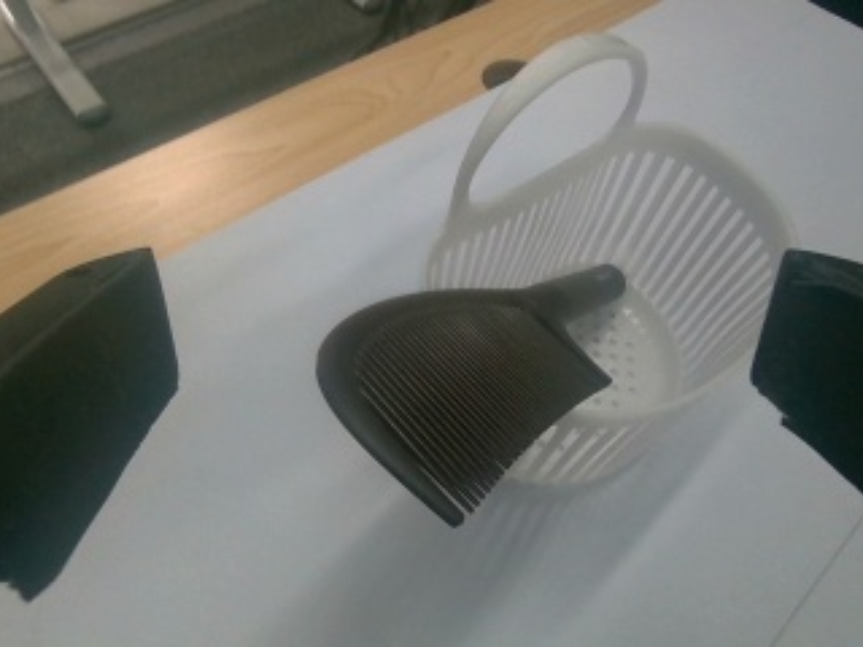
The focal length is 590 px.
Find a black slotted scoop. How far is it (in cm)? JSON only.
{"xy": [462, 386], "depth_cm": 13.6}
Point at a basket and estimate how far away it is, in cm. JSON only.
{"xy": [718, 190], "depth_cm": 22.9}
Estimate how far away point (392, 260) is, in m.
0.304
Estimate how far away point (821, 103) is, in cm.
39.8
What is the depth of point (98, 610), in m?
0.209
